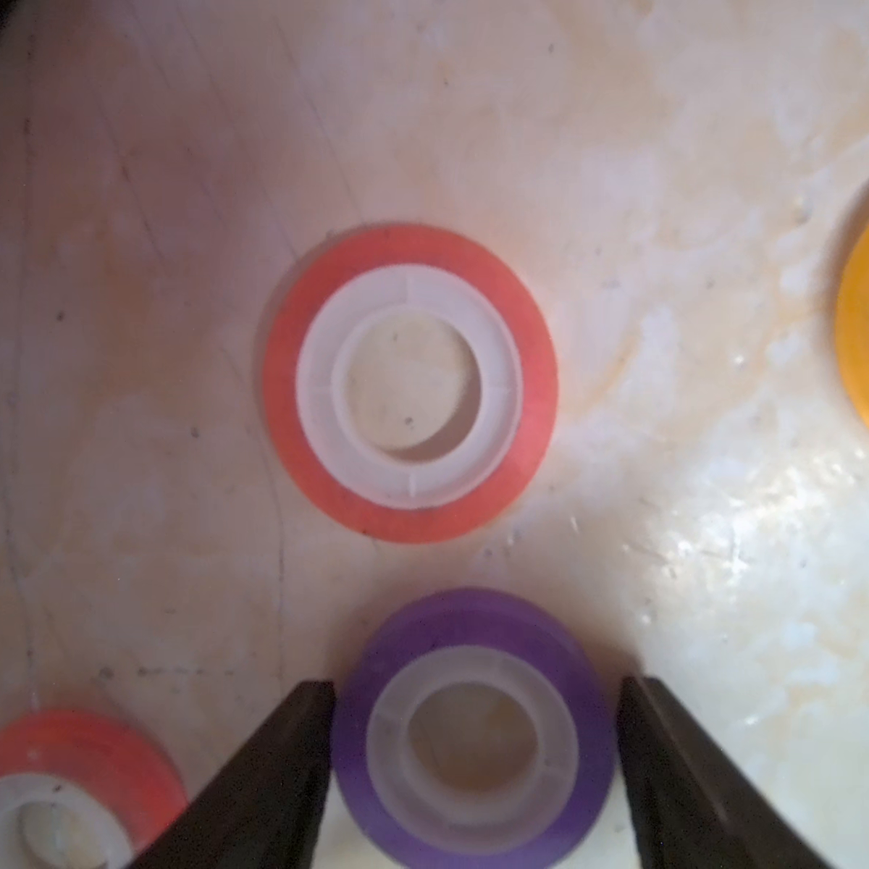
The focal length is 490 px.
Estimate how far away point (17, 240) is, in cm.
9.1
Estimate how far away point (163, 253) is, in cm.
9.0
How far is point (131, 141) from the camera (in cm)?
8.8
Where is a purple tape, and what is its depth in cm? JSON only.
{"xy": [468, 617], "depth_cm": 8.9}
